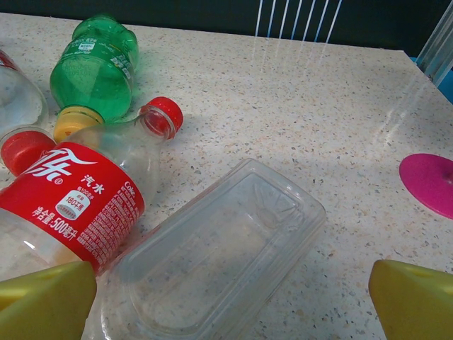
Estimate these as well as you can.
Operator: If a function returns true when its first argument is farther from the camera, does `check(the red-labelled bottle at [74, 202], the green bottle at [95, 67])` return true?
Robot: no
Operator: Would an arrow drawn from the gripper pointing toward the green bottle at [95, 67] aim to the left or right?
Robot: left
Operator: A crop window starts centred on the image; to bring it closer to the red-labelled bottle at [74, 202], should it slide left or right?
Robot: left
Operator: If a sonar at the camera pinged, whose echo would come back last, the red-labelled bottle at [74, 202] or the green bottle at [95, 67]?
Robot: the green bottle
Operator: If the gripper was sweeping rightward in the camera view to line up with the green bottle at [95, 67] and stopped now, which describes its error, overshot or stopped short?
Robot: overshot
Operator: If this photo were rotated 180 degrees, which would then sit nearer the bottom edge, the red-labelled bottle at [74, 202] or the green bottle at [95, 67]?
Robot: the green bottle
